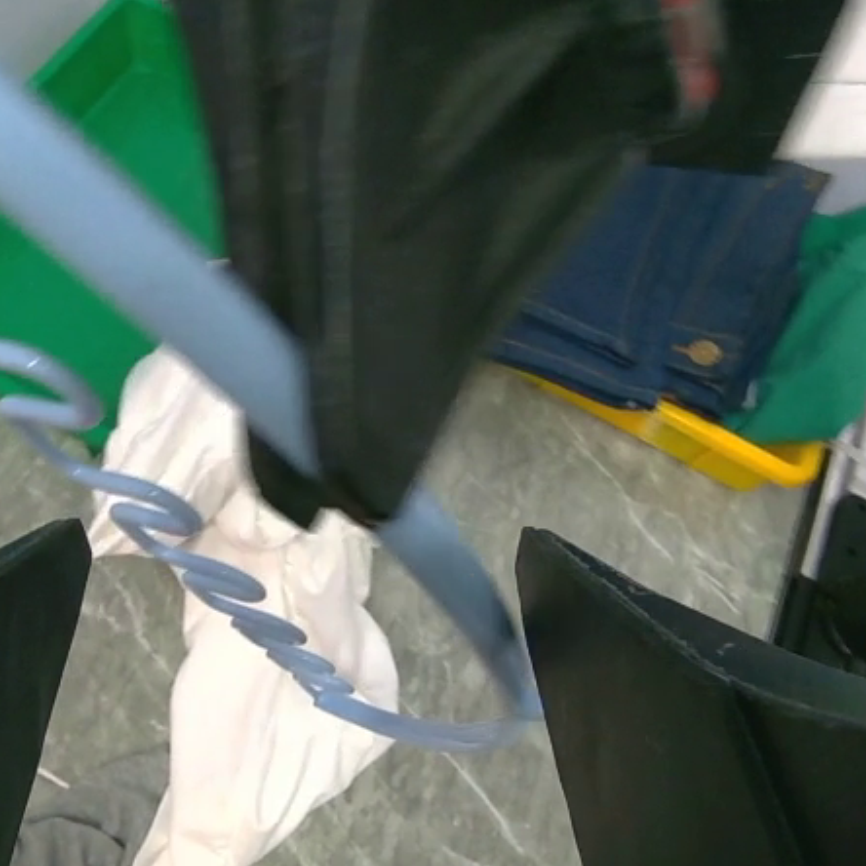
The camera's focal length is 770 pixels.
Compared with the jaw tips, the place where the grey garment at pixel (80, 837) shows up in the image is lower.
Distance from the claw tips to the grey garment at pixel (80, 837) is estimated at 35.8 centimeters.
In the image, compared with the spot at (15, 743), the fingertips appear higher.
